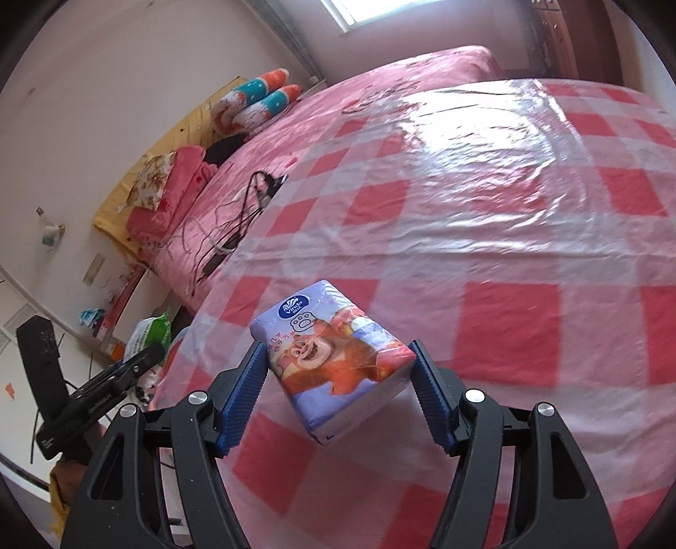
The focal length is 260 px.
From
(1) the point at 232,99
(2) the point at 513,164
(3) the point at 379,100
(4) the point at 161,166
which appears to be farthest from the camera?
(1) the point at 232,99

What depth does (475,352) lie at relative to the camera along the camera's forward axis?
113 millimetres

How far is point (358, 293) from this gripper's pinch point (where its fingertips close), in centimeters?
5.5

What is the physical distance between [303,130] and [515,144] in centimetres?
94.3

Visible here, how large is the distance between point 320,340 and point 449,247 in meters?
0.102

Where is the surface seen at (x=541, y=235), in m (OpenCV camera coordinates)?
(0.122, -0.027, 0.123)

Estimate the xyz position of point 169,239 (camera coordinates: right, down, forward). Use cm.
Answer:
(-101.3, -23.7, 128.7)

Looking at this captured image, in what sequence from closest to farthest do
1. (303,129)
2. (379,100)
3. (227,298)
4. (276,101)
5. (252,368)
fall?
1. (252,368)
2. (227,298)
3. (379,100)
4. (303,129)
5. (276,101)

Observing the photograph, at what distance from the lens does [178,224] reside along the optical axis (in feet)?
4.450

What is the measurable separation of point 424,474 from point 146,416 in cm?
11.7

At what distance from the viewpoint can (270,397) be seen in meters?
0.161

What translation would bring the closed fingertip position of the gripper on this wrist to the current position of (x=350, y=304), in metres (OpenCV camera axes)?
(0.003, -0.024, -0.003)

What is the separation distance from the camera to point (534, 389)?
8.6 cm

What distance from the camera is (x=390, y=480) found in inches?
3.76

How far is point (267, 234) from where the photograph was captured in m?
0.302

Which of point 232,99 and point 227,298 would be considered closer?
point 227,298

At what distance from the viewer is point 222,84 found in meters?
1.794

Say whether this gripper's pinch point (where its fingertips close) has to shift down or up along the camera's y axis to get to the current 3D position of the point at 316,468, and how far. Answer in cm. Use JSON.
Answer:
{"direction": "down", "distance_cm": 6.7}

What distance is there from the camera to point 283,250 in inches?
10.19

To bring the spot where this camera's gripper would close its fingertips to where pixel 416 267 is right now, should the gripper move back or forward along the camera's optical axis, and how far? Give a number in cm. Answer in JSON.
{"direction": "forward", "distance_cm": 3.2}

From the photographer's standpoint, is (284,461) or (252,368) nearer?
(252,368)

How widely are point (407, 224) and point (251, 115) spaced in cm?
199.6

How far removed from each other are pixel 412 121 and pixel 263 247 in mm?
254

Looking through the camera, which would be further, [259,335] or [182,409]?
[259,335]

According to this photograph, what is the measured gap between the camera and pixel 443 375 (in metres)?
0.085

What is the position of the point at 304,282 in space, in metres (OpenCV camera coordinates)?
(-0.030, 0.002, 0.212)

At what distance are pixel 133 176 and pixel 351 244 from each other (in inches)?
85.35
